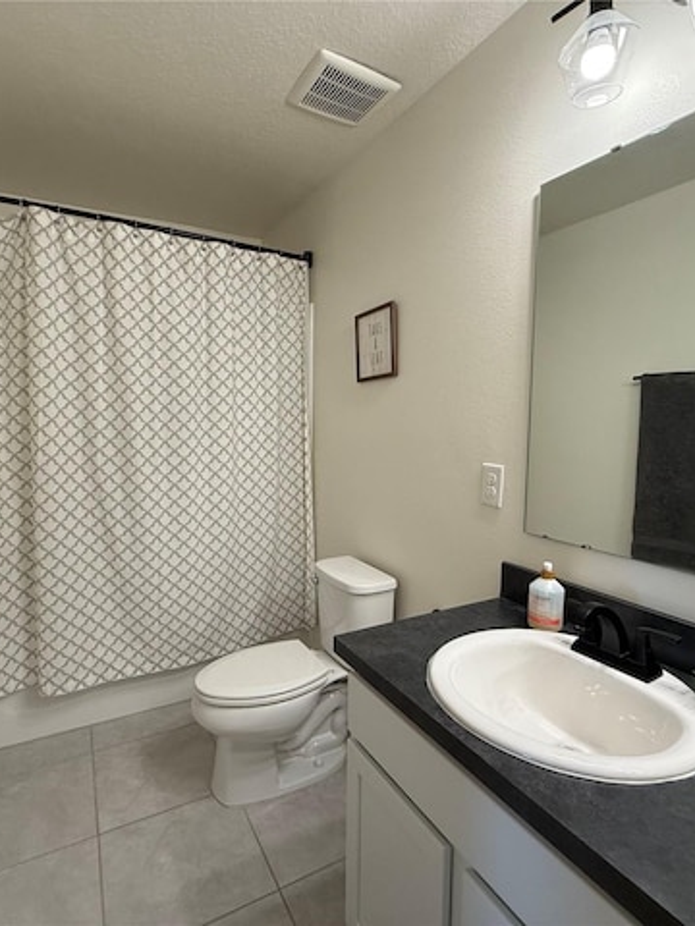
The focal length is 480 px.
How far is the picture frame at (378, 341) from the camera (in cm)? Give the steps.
Opposite edges: (377, 305), (376, 380)
Physical size: about 27.5 cm
Size in pixels = sqrt((377 - 376)^2 + (380 - 305)^2) = 75 px
Depth = focal length * physical size / size in pixels = 480 * 27.5 / 75 = 176.0 cm
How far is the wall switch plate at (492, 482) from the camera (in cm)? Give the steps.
Opposite edges: (493, 462), (491, 507)
Physical size: about 12.5 cm
Size in pixels = sqrt((493 - 491)^2 + (507 - 462)^2) = 45 px
Depth = focal length * physical size / size in pixels = 480 * 12.5 / 45 = 133.3 cm
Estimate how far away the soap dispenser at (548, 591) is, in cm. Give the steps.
Opposite edges: (548, 561), (544, 630)
Physical size: about 15.4 cm
Size in pixels = sqrt((548 - 544)^2 + (630 - 561)^2) = 69 px
Depth = focal length * physical size / size in pixels = 480 * 15.4 / 69 = 107.1 cm
